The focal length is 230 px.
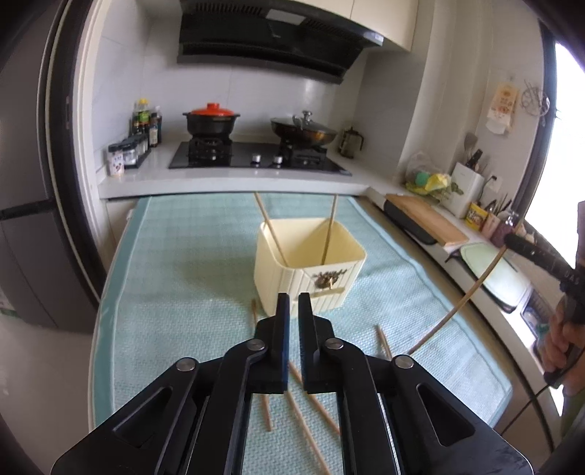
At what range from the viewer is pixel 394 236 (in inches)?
27.40

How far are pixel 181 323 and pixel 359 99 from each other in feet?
4.736

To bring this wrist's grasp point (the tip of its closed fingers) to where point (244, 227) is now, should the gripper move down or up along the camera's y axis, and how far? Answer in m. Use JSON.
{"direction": "up", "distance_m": 0.072}

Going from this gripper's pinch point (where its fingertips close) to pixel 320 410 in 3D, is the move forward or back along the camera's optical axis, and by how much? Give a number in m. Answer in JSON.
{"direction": "forward", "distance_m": 0.120}

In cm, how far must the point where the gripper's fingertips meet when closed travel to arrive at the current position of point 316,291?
22.7

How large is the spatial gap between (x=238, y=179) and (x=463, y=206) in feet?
3.245

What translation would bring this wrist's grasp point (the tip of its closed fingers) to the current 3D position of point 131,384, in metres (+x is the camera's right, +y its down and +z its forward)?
(-0.226, 0.169, 0.081)

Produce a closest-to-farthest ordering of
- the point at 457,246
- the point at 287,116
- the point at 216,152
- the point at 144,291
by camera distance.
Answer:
the point at 144,291, the point at 457,246, the point at 216,152, the point at 287,116

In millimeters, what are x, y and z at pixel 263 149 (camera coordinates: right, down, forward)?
(-131, -436, 1007)

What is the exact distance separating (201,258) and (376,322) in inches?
14.93

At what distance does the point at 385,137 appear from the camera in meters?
1.025

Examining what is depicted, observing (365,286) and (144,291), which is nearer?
(144,291)

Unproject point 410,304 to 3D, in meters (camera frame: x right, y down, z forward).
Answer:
(0.275, 0.145, 0.456)

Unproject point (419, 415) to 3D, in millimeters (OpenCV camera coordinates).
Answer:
(35, 47, 39)

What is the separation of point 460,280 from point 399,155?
27.47 inches

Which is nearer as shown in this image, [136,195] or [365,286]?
[365,286]

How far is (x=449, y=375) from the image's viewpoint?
302 millimetres

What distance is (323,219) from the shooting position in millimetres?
430

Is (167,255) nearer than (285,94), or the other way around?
(167,255)

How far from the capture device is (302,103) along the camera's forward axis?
1.115 m

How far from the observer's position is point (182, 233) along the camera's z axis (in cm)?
50.8

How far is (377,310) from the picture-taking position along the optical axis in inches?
16.71

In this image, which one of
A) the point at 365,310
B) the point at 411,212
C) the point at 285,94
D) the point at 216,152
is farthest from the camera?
the point at 285,94

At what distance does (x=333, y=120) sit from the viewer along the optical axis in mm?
1229

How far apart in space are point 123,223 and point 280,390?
2.680 ft

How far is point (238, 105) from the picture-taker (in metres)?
1.015

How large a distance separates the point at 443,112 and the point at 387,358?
45.21 inches
